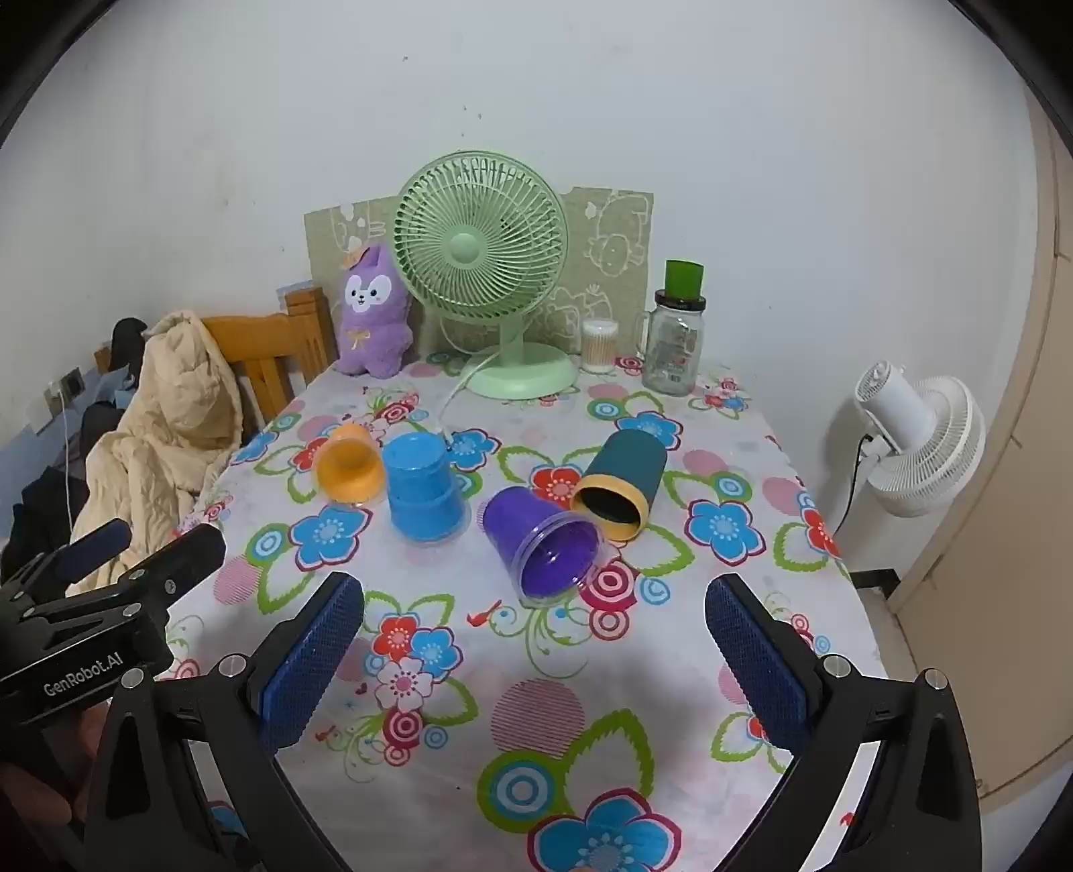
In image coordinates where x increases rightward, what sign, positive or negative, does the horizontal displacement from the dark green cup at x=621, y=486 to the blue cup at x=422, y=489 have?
Negative
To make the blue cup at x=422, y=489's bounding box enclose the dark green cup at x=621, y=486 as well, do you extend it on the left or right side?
Right
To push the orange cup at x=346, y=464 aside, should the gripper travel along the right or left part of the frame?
Left
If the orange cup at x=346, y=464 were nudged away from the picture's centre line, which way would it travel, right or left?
Left
